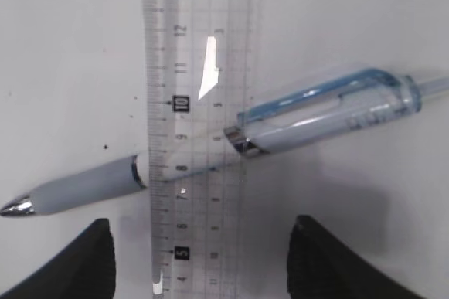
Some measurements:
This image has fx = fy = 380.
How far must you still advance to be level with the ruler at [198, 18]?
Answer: around 2.4 centimetres
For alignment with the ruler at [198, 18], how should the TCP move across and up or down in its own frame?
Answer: right by 0.1 centimetres, up by 6.1 centimetres
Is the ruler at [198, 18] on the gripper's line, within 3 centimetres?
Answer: no
